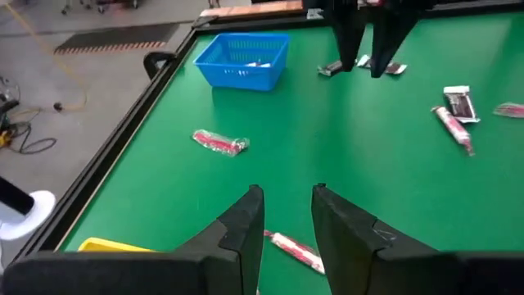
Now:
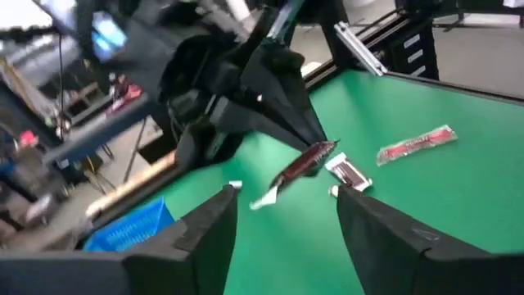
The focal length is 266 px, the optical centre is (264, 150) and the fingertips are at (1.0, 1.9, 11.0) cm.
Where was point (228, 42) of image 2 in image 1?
out of view
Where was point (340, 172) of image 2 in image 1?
[454, 99]
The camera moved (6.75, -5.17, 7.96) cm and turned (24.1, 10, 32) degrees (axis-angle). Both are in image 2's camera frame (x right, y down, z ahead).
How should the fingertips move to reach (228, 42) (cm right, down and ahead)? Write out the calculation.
Same point in image 1: out of view, so can't triangulate
Depth by eye ≈ 18.0 cm
Right of the camera = (x - centre x) * depth / focal length = (228 - 264) * 18.0 / 266 = -2.4 cm
Down from the camera = (y - centre y) * depth / focal length = (42 - 150) * 18.0 / 266 = -7.3 cm
Offset = (right, down, depth) - fingertips = (-2.4, -7.3, 18.0) - (1.0, 1.9, 11.0) = (-3.4, -9.2, 7.0) cm
Would closing now pinch that exact spot? no
